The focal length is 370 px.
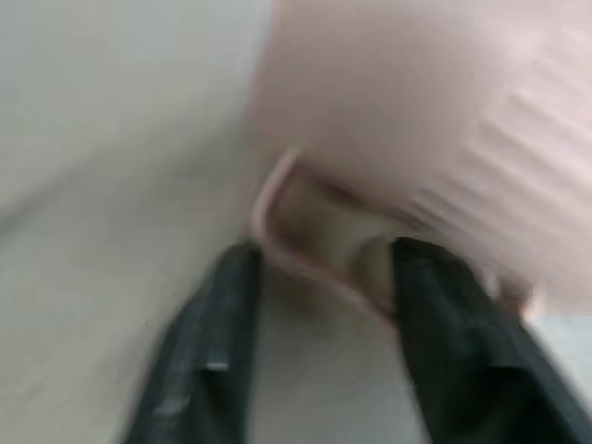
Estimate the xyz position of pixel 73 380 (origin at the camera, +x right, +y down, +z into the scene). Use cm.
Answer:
(-5.0, 3.7, 8.3)

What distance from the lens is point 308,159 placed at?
88 mm

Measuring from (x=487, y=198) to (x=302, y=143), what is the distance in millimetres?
42

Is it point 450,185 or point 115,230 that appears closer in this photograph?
point 450,185

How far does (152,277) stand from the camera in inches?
3.76

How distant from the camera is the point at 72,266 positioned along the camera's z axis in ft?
0.308

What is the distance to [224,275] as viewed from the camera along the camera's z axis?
7.4cm

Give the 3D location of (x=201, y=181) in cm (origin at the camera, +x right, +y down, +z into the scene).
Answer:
(-2.7, -1.2, 10.8)

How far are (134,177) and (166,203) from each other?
0.013m

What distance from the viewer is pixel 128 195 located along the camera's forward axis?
0.105 m

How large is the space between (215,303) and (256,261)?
0.66 inches

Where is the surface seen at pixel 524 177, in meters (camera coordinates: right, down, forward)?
(0.041, -0.008, 0.063)

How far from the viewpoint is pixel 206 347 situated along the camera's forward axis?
61mm

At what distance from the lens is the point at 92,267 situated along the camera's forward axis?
9.5cm

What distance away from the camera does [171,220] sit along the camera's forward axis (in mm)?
103

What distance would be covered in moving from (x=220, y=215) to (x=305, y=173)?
0.029 m

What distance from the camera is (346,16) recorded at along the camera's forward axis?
0.203 ft

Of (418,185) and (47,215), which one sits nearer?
(418,185)

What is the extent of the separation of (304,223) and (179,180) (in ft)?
0.137

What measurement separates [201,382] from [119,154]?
0.079 m
